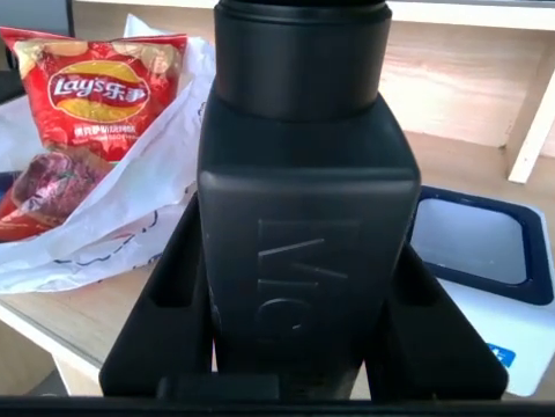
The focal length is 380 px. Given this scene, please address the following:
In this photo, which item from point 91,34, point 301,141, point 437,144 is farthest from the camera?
point 91,34

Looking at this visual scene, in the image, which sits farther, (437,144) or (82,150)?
(437,144)

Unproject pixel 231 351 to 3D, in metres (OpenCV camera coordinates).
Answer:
(-0.010, 0.033, 0.085)

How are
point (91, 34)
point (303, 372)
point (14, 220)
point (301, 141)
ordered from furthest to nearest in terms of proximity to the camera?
1. point (91, 34)
2. point (14, 220)
3. point (303, 372)
4. point (301, 141)

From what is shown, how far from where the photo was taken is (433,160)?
1.670 ft

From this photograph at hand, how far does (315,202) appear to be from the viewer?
0.06 meters

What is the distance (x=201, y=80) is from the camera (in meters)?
0.39

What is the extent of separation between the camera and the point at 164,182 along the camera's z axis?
302 millimetres

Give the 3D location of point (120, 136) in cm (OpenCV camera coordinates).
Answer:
(-13.2, -6.1, 31.0)

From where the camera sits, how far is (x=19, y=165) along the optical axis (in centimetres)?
34.8

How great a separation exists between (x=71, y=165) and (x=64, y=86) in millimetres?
78

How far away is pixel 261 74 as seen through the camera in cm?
6.4

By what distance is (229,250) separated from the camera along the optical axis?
67 mm

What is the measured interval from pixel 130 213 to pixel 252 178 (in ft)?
0.79

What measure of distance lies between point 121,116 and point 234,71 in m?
0.29

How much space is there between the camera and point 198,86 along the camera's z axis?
37.5 centimetres

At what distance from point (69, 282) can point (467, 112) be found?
499 mm

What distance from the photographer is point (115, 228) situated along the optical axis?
266 mm

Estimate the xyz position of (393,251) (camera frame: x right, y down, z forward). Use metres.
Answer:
(0.021, 0.008, 0.070)

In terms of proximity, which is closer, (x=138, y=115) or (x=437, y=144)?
(x=138, y=115)

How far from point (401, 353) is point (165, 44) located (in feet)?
1.18

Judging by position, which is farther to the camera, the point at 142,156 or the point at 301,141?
the point at 142,156

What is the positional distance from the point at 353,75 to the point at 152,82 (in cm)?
32.4
